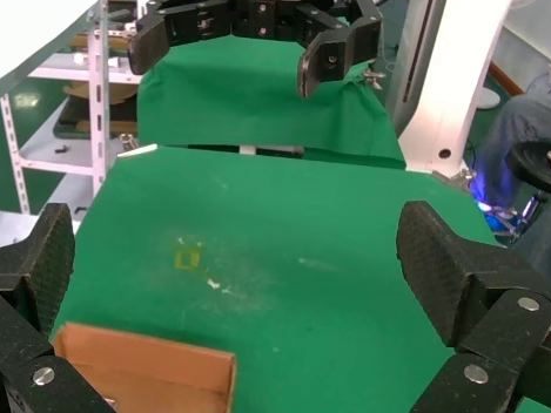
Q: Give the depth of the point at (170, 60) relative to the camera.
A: around 133 cm
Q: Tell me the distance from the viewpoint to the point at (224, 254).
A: around 71 cm
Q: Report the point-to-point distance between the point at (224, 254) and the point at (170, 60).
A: around 80 cm
